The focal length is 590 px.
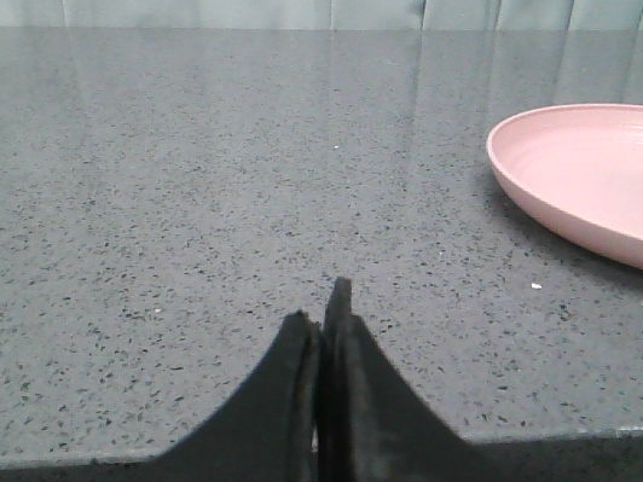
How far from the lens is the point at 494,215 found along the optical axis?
11.95 inches

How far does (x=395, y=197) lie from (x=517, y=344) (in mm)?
125

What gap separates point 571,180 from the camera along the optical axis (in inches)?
13.01

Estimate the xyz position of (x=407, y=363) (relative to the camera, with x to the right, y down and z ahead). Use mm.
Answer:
(30, 43, 209)

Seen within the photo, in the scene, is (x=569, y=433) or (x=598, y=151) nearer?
(x=569, y=433)

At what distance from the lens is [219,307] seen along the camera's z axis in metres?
0.236

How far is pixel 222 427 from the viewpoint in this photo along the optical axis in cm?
7.6

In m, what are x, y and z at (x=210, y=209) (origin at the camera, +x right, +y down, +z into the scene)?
(-0.058, -0.016, 0.309)

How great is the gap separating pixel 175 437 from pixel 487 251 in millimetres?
161

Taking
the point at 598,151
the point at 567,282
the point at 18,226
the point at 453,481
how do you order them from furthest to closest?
the point at 598,151
the point at 18,226
the point at 567,282
the point at 453,481

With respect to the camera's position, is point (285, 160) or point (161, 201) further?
point (285, 160)

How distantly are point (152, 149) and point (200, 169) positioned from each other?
1.88 inches

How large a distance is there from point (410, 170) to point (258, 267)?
13.4 cm

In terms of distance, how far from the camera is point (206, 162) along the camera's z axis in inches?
14.27

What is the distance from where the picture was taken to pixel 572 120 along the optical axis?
0.378 metres

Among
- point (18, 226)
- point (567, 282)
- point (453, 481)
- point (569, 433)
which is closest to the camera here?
point (453, 481)

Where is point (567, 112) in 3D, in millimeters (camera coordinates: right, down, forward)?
(158, -82, 378)

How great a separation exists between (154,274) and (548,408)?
163 millimetres

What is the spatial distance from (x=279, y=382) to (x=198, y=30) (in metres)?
0.682

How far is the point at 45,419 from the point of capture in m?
0.187

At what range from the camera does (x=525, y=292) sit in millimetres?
245

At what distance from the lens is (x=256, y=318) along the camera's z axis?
0.230 metres

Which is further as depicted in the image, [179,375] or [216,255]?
[216,255]
